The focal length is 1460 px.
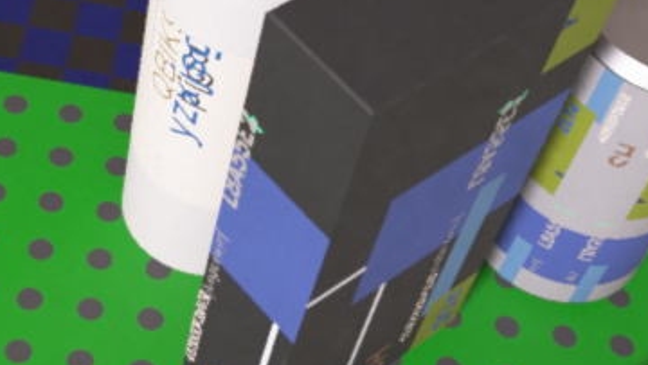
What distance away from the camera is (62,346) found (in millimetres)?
486

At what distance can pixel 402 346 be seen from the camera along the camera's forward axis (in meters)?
0.50

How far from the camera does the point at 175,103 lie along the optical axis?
44.9cm

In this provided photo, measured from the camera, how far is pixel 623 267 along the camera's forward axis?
20.47 inches

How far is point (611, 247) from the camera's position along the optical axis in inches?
19.85

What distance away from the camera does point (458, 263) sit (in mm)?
473

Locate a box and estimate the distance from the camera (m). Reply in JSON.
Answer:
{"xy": [389, 151], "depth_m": 0.358}

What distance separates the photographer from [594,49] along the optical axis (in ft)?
1.47

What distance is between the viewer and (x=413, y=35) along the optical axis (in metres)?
0.35

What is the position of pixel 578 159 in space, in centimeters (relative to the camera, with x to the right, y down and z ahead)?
(8.1, -0.7, 47.5)

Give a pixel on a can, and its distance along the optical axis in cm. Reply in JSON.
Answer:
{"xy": [636, 126], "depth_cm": 45.5}
